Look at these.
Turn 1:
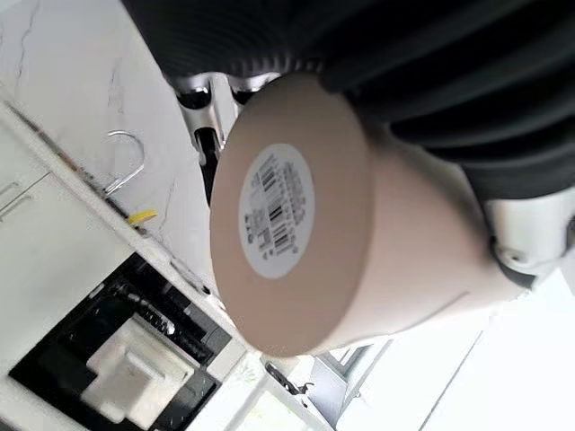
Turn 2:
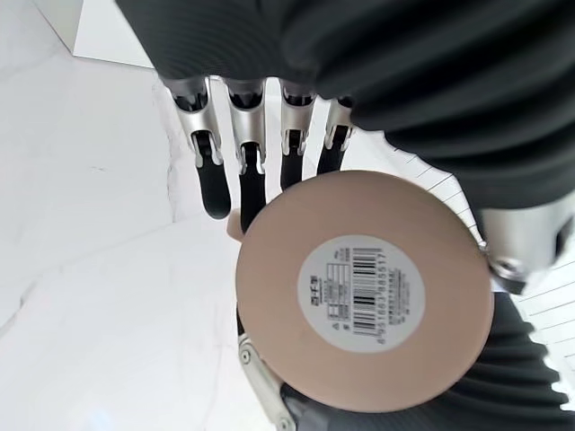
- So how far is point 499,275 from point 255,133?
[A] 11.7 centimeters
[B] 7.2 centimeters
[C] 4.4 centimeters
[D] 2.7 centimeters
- A
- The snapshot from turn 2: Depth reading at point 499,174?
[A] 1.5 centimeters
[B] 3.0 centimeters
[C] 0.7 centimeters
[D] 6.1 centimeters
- D
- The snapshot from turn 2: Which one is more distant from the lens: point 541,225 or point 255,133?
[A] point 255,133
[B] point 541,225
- A
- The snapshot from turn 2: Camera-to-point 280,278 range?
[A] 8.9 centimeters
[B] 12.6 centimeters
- B
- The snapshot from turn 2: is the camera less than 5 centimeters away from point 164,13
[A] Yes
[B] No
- B
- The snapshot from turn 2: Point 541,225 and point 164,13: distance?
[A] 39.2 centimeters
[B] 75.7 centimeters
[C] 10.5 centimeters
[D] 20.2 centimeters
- C
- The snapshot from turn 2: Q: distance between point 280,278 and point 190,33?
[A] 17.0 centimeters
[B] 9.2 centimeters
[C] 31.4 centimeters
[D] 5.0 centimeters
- B
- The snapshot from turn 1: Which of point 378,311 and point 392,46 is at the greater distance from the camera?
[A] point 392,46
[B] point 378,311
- B
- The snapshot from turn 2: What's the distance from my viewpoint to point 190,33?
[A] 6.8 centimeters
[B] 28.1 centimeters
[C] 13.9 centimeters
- A
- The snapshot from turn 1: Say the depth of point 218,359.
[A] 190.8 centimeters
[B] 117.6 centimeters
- B
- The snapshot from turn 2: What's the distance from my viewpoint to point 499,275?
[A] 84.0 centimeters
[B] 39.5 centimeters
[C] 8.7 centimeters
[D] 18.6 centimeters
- C
